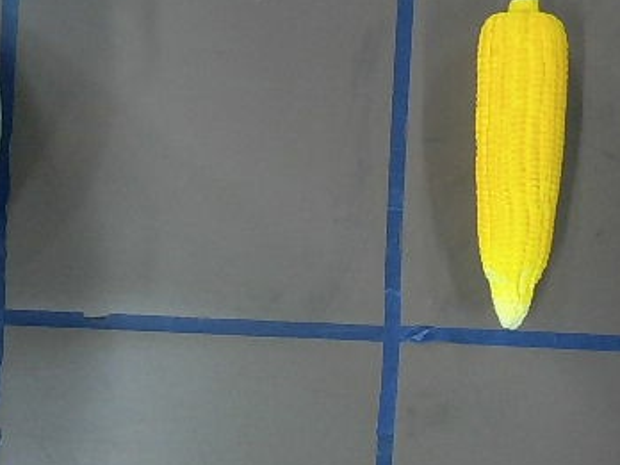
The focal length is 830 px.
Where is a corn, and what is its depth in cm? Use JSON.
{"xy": [522, 52], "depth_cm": 46.2}
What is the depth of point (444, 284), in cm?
51.1
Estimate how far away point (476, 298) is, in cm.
51.1
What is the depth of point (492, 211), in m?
0.47
